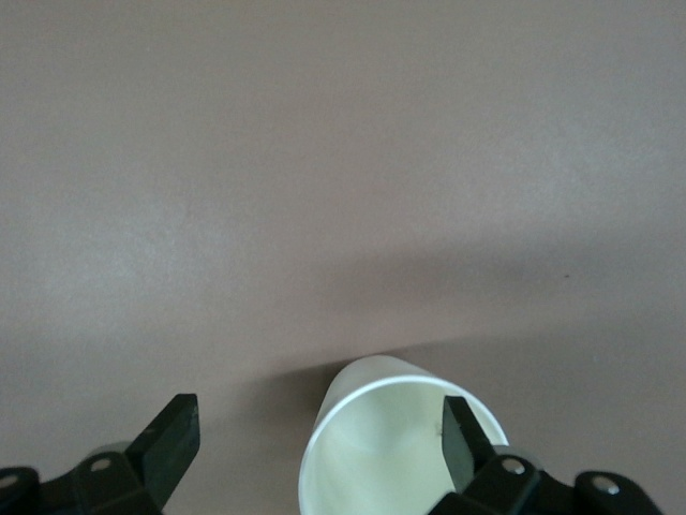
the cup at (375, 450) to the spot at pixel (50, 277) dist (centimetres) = 19
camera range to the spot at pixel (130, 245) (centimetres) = 22
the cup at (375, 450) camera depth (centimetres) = 22
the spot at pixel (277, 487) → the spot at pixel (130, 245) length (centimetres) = 15
